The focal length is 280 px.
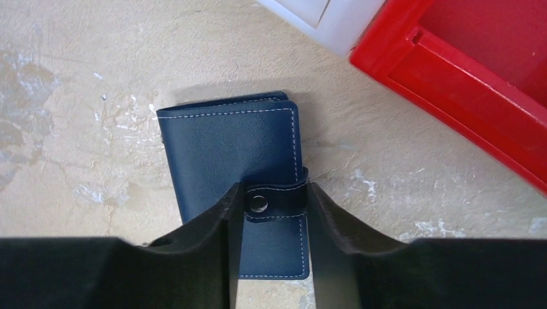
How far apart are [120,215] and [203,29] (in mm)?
138

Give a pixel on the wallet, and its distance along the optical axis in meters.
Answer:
[226,145], 0.139 meters

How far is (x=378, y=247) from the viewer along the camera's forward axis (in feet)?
0.222

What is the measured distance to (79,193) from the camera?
0.195 m

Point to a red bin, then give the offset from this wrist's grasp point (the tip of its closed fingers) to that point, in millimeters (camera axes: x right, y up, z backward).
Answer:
(451,84), offset (61, 41, 54)

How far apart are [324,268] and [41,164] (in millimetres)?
210

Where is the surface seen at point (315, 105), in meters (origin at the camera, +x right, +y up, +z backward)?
(0.019, 0.028, -0.148)

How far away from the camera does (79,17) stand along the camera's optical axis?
0.155 metres

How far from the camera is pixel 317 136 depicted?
0.153m

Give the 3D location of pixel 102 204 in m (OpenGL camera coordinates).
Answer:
(-0.124, -0.032, -0.194)

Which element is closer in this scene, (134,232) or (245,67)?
(245,67)

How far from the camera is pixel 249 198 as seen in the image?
0.141 m

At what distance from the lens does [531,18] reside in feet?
0.390

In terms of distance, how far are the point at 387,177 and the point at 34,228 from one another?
0.259 metres

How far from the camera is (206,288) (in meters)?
0.065

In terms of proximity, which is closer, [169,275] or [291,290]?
[169,275]

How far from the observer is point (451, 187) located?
0.149 m

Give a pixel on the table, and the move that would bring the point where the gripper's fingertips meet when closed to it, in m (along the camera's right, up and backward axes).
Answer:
(84, 96), offset (-0.118, 0.054, -0.021)

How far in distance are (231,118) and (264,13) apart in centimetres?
5.5

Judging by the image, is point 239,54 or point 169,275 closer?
point 169,275
